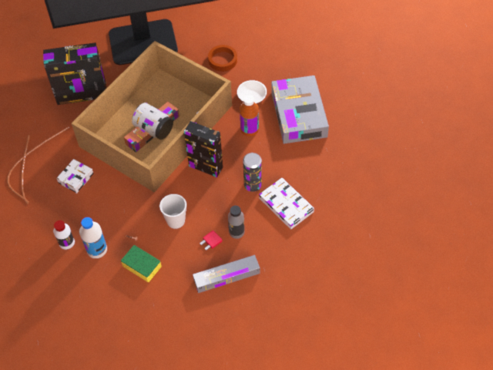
Question: Which is nearest the camera out of the point at x=108, y=119 and the bottle @ x=92, y=238?
Answer: Of the point at x=108, y=119 and the bottle @ x=92, y=238, the one in front from the camera's view is the bottle @ x=92, y=238.

Question: Camera-to-point at x=189, y=114 range (cm)?
Answer: Along the camera's viewing axis, the point at x=189, y=114 is 257 centimetres out.

Question: What's the range from the camera to the plug @ x=211, y=240 (cm)?
Answer: Measured from the camera, the plug @ x=211, y=240 is 231 centimetres away.

Question: In three-dimensional space, how far apart are the jar @ x=152, y=121 and the cup @ x=174, y=210 (cm)?
Answer: Measured in 3D, the distance from the jar @ x=152, y=121 to the cup @ x=174, y=210 is 30 centimetres.

Question: How far off is the jar @ x=152, y=121 from whoever took this picture (cm)?
Answer: The distance between the lens and the jar @ x=152, y=121 is 246 centimetres.

Question: Relative to the camera, is the point at x=210, y=64 farther off than the point at x=215, y=147? True or false?
Answer: true

Question: For this image, determine the depth of the cup @ x=174, y=210. I need it in cm.
Answer: The distance between the lens and the cup @ x=174, y=210 is 236 centimetres.

Question: Tell me whether the point at x=63, y=226 is closer to the camera than the point at x=156, y=46. True or false?
Answer: true

